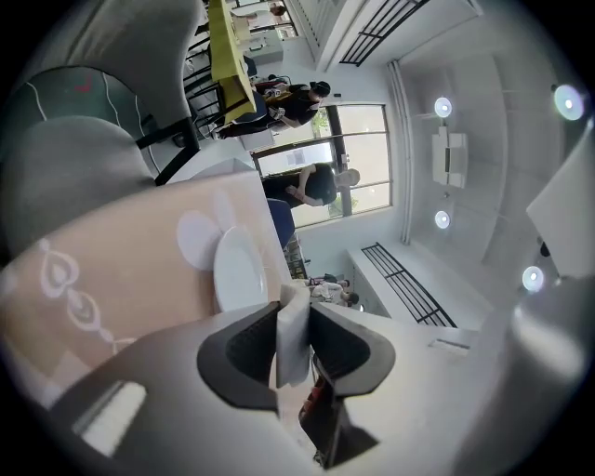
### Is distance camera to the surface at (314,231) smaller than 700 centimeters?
Yes

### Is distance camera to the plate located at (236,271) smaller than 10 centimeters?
No

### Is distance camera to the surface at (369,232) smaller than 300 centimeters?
No

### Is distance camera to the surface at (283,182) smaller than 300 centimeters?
Yes

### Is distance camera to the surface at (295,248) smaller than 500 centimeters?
Yes

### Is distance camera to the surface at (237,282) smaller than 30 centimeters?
Yes

